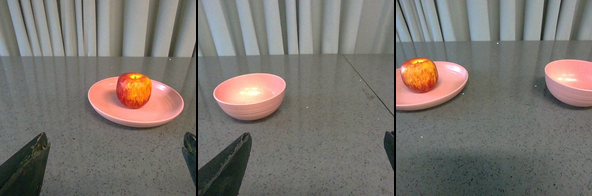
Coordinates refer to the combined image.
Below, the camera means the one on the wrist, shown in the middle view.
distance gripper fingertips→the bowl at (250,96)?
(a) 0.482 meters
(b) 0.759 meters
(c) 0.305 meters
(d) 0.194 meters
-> c
